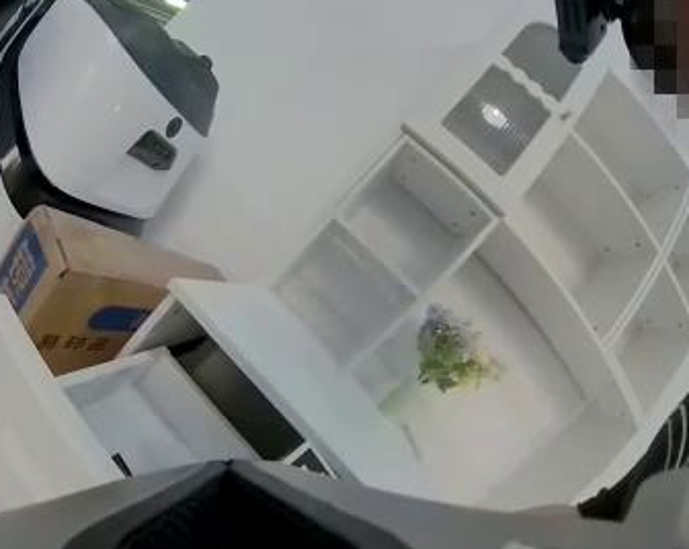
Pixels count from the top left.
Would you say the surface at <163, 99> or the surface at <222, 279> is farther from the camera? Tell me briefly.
The surface at <222, 279> lies farther out.
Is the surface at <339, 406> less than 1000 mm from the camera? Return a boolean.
true
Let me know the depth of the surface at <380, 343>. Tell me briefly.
The surface at <380, 343> sits about 698 mm away.
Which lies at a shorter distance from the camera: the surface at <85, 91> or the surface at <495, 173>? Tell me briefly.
I'd say the surface at <85, 91>.
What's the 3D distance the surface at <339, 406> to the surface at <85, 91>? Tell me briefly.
Just about 737 mm.
